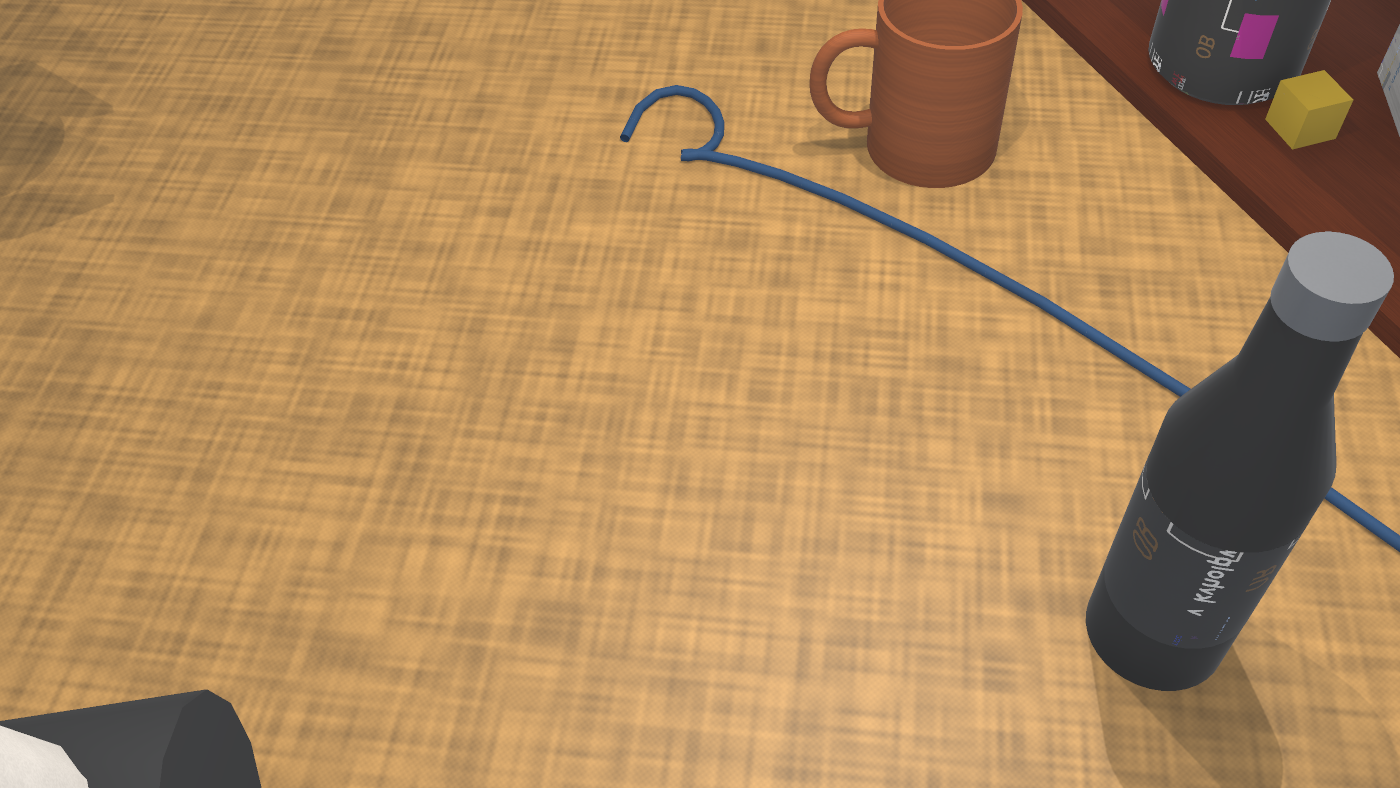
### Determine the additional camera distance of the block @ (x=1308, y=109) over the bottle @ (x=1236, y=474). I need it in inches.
The camera's distance to the block @ (x=1308, y=109) is greater than its distance to the bottle @ (x=1236, y=474) by 10.9 inches.

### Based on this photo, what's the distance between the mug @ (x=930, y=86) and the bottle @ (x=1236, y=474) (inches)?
The straight-line distance between the mug @ (x=930, y=86) and the bottle @ (x=1236, y=474) is 12.9 inches.

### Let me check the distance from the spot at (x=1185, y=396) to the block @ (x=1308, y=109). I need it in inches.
The block @ (x=1308, y=109) lies at a distance from the spot at (x=1185, y=396) of about 13.4 inches.

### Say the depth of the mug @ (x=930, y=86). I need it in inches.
By my estimate, the mug @ (x=930, y=86) is 27.0 inches from the camera.

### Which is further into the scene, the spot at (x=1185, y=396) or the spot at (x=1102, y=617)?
In this photo, of the spot at (x=1185, y=396) and the spot at (x=1102, y=617), the more distant one is the spot at (x=1102, y=617).

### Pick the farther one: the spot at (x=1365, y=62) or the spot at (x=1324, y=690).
Checking the spot at (x=1365, y=62) against the spot at (x=1324, y=690), the farther from the camera turns out to be the spot at (x=1365, y=62).

